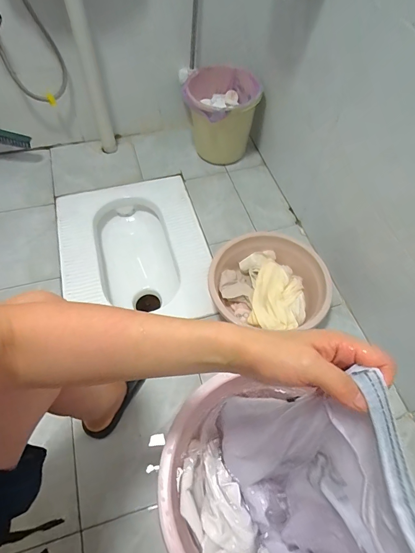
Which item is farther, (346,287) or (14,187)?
(14,187)

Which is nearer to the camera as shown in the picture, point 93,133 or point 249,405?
point 249,405

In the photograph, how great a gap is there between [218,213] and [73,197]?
50.7 centimetres

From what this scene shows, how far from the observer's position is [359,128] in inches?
35.37

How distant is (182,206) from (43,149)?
59.7 cm

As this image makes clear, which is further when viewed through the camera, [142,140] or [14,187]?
[142,140]

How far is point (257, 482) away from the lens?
47.8cm

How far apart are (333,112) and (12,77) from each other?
0.95 m

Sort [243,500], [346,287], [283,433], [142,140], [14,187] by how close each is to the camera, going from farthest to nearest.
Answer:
[142,140]
[14,187]
[346,287]
[243,500]
[283,433]

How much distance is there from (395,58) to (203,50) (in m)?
0.65

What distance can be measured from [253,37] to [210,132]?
0.40m

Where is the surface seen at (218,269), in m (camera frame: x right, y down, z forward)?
(0.028, -0.019, 0.885)

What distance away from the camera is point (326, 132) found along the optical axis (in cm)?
94.6

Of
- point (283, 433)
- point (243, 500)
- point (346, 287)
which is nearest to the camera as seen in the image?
point (283, 433)

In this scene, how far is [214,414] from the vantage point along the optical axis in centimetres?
54.4

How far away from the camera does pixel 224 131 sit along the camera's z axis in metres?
1.16

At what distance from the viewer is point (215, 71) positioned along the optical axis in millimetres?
1210

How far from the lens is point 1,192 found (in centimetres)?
116.2

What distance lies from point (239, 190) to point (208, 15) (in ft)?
1.80

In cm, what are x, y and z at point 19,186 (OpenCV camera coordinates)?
(-66.5, -31.9, 119.0)

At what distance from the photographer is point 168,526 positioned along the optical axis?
0.42 meters

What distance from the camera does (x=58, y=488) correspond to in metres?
0.68

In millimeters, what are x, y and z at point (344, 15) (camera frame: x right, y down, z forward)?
(307, -585, 754)
